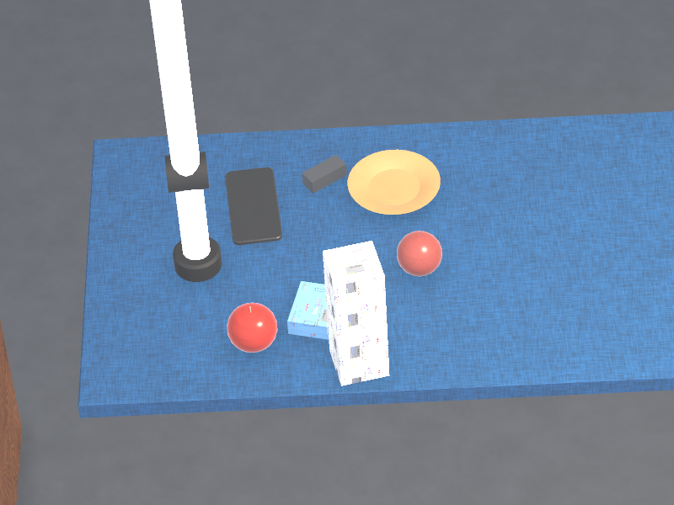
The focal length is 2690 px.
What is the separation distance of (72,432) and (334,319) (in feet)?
3.565

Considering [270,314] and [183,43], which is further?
[270,314]

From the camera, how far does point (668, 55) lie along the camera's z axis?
5.287m

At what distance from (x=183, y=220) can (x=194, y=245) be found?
4.9 centimetres

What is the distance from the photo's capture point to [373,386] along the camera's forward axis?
3.798 meters

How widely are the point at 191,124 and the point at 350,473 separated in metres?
1.045

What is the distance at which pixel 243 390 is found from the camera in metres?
3.805

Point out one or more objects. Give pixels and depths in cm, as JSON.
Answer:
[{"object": "block", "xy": [324, 173], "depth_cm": 406.9}, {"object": "box", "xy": [309, 311], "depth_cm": 386.5}]

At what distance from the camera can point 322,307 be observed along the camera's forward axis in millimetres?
3870

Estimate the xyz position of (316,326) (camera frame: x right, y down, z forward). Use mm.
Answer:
(-30, 107, 3850)

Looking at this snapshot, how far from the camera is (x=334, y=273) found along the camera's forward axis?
366.7cm

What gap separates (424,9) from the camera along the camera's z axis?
541.6cm

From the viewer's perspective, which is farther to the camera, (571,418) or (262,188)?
(571,418)

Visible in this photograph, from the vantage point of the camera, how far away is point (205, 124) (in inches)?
205.14

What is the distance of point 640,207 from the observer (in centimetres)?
402.1

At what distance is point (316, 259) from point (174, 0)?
603mm

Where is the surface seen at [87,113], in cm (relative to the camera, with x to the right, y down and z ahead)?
(-48.8, -27.2, 524.8)

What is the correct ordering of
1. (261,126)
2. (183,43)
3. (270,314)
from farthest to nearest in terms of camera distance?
1. (261,126)
2. (270,314)
3. (183,43)
